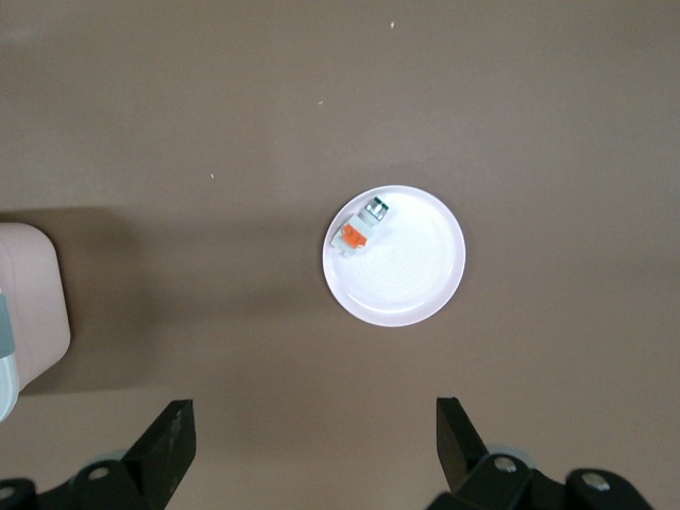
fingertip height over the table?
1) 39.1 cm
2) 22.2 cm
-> 1
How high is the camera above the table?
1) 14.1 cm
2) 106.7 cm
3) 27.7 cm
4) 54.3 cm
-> 4
